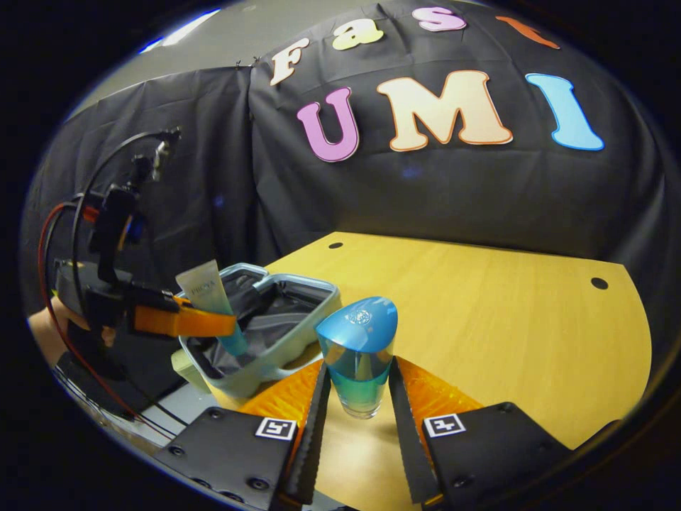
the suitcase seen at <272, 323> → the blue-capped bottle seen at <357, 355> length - 41.5 centimeters
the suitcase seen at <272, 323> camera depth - 45.9 centimeters
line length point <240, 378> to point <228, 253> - 100.2 centimeters
